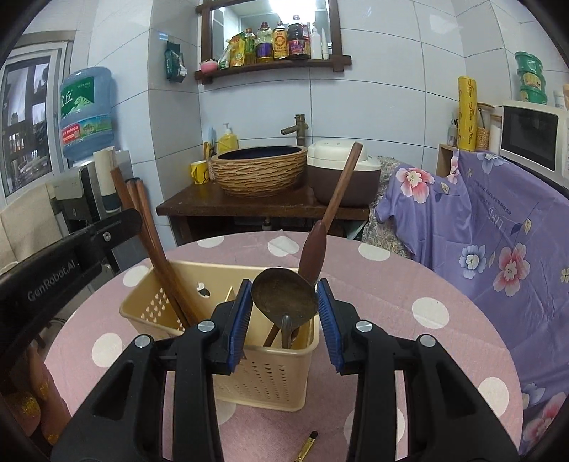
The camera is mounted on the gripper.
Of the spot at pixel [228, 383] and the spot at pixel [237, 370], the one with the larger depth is the spot at pixel [228, 383].
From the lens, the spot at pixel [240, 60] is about 77.7 cm away.
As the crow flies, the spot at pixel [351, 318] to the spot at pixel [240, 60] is 110.1 cm.
